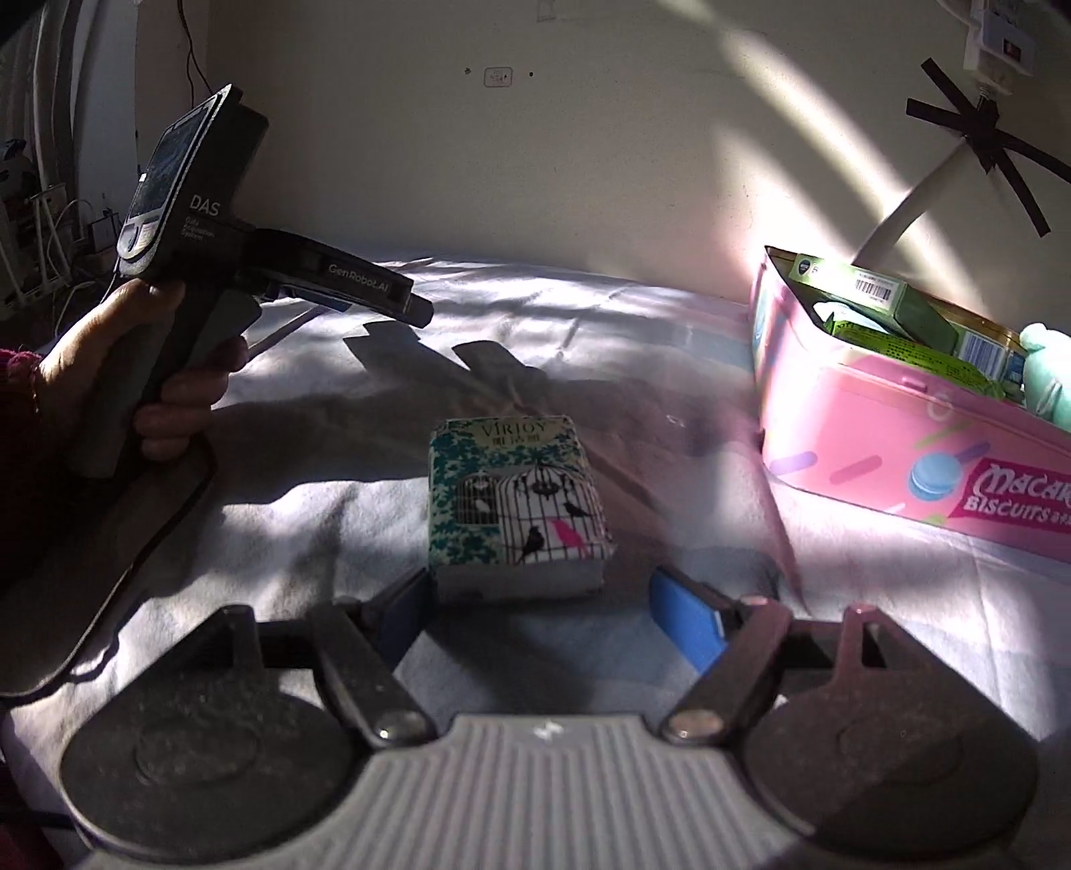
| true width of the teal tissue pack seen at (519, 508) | 5.0 cm |
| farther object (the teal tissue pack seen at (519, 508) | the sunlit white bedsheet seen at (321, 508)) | the sunlit white bedsheet |
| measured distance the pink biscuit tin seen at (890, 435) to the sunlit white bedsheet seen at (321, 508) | 23.5 cm |
